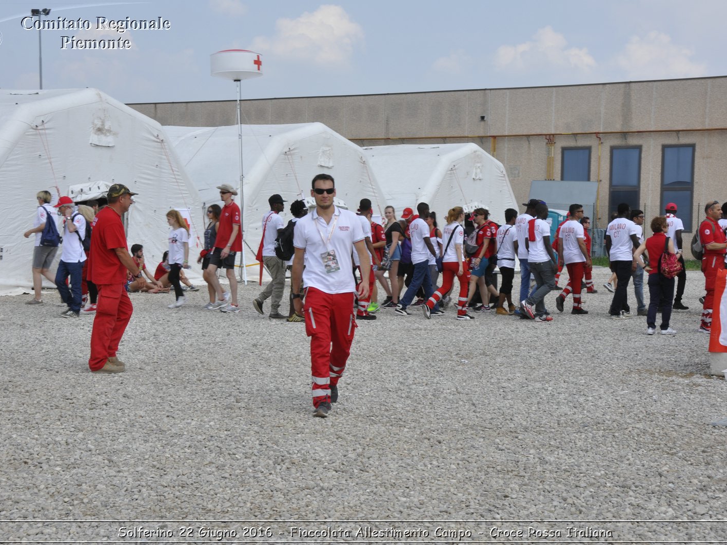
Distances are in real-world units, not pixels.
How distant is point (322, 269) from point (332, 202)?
1.66 ft

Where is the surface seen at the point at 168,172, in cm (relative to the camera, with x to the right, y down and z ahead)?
(-438, -224, 1775)

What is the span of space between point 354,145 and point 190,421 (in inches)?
666

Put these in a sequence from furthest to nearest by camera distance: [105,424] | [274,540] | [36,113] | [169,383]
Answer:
[36,113], [169,383], [105,424], [274,540]

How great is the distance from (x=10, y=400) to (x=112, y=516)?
8.96 feet

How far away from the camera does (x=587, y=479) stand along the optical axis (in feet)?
14.2

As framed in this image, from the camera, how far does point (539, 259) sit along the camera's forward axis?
11.3 metres

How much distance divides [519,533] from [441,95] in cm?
3191

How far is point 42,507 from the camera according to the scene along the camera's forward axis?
3842 mm

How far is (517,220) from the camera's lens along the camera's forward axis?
12.3 metres

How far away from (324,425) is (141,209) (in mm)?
12804

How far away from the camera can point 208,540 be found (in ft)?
11.5

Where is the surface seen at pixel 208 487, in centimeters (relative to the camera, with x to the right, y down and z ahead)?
(-81, 113, 414)

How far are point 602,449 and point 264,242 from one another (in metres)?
7.28

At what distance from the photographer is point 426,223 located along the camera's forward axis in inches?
476

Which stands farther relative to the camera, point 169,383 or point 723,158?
point 723,158

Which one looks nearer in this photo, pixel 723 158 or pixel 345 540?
pixel 345 540

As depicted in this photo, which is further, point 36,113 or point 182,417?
point 36,113

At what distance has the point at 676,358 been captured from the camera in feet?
27.2

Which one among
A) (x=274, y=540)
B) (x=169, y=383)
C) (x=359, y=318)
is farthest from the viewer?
(x=359, y=318)

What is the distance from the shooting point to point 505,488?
418 cm

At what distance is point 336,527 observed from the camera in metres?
3.65

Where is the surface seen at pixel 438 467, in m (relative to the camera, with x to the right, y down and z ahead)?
(0.43, 1.12, 4.53)
